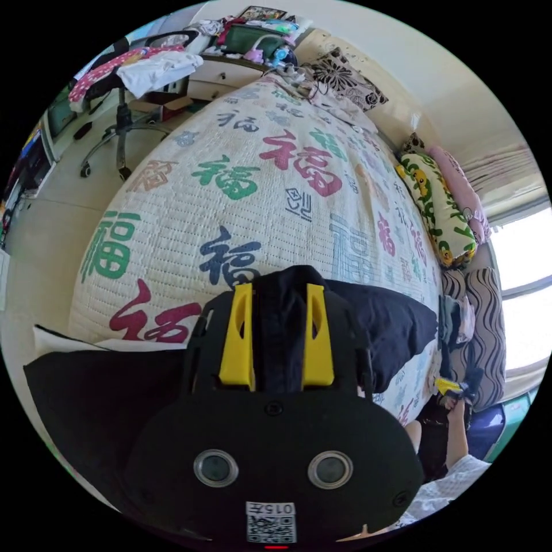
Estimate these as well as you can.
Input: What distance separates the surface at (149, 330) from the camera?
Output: 13cm
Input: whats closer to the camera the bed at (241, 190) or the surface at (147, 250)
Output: the surface at (147, 250)
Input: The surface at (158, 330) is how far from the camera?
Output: 13cm
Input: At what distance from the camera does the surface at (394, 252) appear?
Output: 38cm
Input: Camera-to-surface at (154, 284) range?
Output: 14cm
